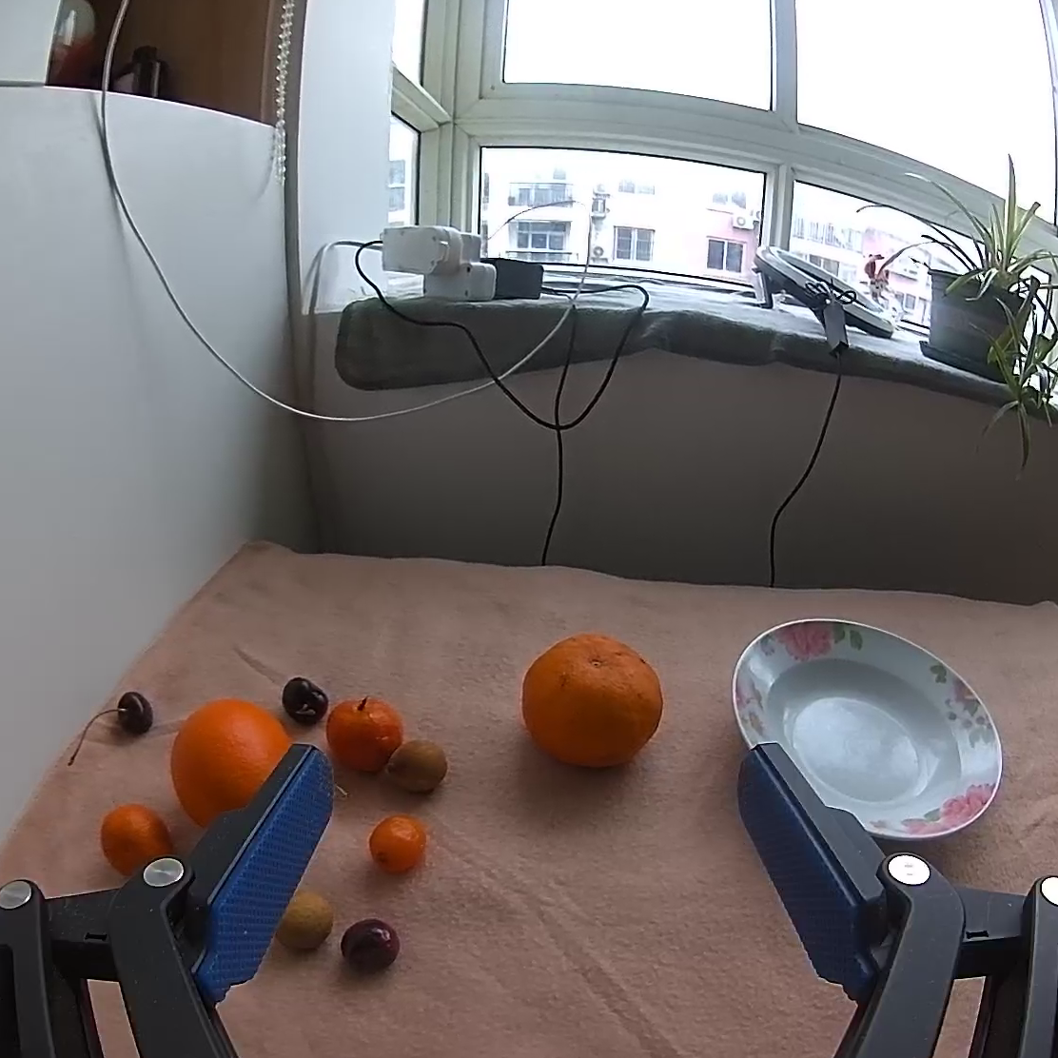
1. Suppose the image is mirrored so that its top and bottom trade places. Is the smooth orange near (226, 757) then on the left or right side?
left
2. Sorting detections by x descending, would the smooth orange near (226, 757) come after or before an object sitting exactly at the image centre?
after
3. If a robot planned a grasp for the mandarin near (364, 734) assuming it was the size of the large rough orange near (593, 700), would it underestimate or overestimate the object's width?
overestimate
